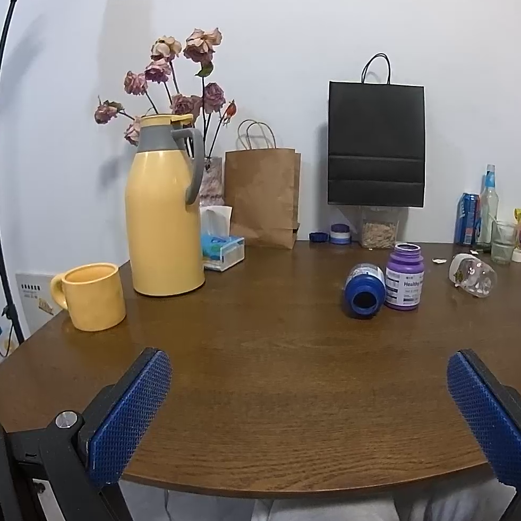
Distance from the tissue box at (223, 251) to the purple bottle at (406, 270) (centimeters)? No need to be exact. Estimated: 37 cm.
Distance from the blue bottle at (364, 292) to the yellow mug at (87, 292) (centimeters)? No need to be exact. Estimated: 40 cm.
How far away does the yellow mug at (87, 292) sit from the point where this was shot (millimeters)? Maybe 375 mm.
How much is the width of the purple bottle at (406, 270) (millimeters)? I'd put it at 62 mm.
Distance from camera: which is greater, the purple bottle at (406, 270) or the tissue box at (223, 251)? The tissue box is further.
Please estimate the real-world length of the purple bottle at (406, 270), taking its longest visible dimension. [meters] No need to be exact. I'd say 0.11 m.
